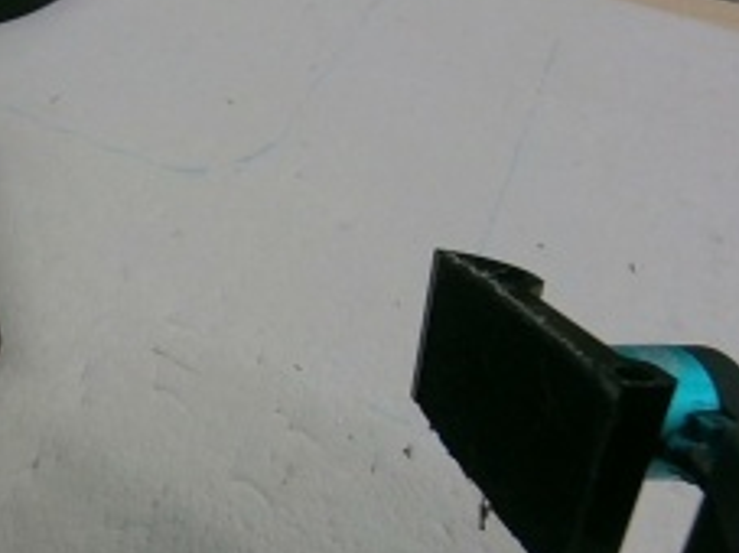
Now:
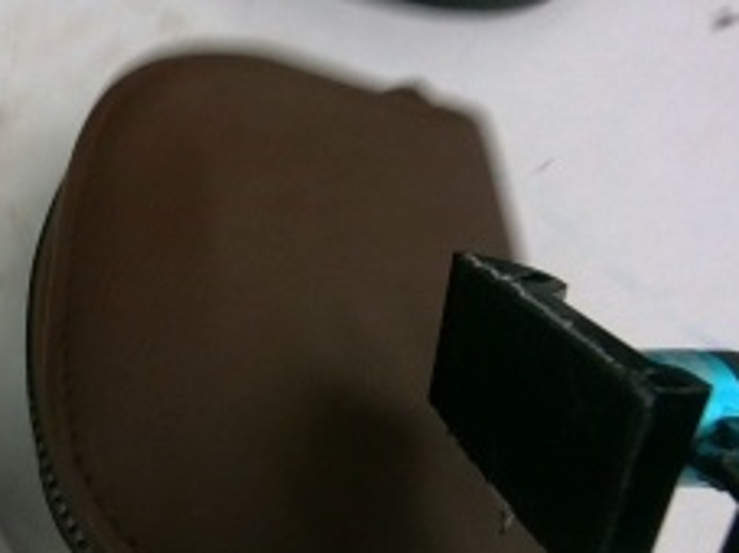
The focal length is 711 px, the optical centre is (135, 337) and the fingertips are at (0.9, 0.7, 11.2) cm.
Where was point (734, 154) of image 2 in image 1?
[208, 50]
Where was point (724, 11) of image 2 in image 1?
out of view
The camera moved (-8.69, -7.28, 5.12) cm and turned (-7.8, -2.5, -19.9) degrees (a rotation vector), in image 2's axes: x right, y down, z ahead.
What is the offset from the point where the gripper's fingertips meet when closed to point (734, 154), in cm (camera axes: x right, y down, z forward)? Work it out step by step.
Same point in image 1: (208, 50)
Lens distortion: small
Corrected for the turn = (208, 50) rotated by (7.8, 2.5, 19.9) degrees = (363, -19)
Shift in x = 363 - 734 = -371 px
Pixels from centre = 363 - 135 = 228 px
Depth = (focal length * move right - pixels from centre * move ahead) / shift = (711 * (-8.69) - 228 * 5.12) / (-371) = (-6178.59 - 1167.36) / (-371) = -7345.95 / (-371) = 19.8 cm
Right of the camera ~ 16.9 cm
Down from the camera ~ -5.2 cm
Offset = (right, down, depth) - fingertips = (16.9, -5.2, 19.8) - (0.9, 0.7, 11.2) = (16.0, -5.9, 8.6) cm
Between the fingers? no
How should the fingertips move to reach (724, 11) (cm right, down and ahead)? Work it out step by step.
Same point in image 1: out of view, so can't triangulate
Estimated depth ~ 22.7 cm
Right of the camera ~ 19.0 cm
Down from the camera ~ -10.5 cm
Offset = (right, down, depth) - fingertips = (19.0, -10.5, 22.7) - (0.9, 0.7, 11.2) = (18.1, -11.2, 11.5) cm
Between the fingers? no
